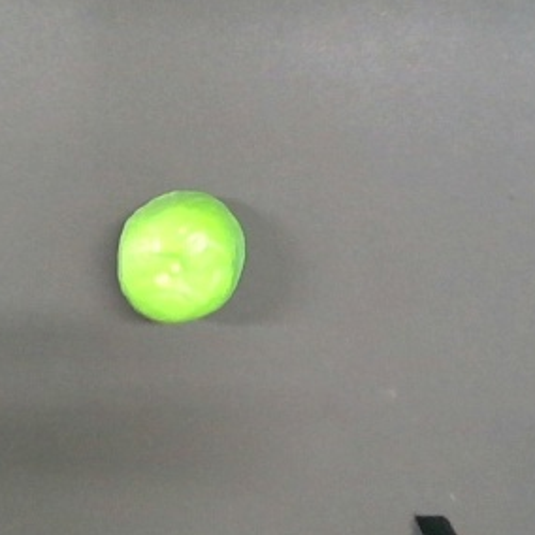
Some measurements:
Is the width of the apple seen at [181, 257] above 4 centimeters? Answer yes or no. yes
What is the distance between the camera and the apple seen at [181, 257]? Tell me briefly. Looking through the camera, the apple seen at [181, 257] is about 39.0 centimeters away.
